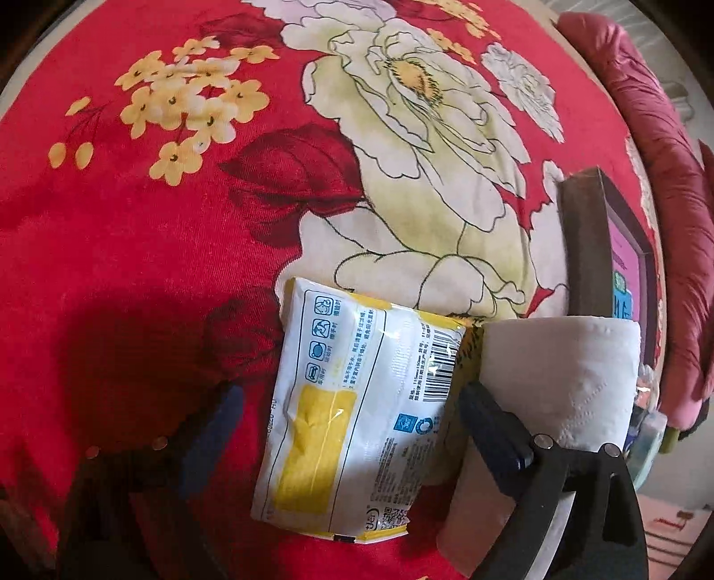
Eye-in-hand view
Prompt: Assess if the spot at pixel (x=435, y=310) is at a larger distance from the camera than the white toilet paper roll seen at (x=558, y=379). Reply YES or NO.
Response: YES.

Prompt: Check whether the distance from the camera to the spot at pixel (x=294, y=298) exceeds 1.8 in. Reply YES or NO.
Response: YES.

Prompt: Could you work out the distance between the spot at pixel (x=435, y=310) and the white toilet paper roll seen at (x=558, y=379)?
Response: 2.2 in.

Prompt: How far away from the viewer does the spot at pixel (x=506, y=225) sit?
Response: 4.8 in.

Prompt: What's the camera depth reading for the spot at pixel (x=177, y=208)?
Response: 3.3 in.

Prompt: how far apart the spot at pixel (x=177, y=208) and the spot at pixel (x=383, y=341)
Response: 3.5 in.

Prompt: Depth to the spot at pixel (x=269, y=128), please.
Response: 3.6 in.

